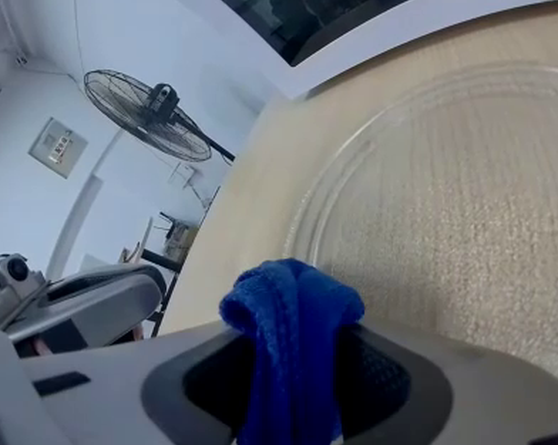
What distance is there between the point at (372, 167) and the bunched blue cloth near (288, 357)? -> 13.2 centimetres
I need to know which is nearer the camera, the point at (130, 238) or the point at (239, 179). -> The point at (239, 179)
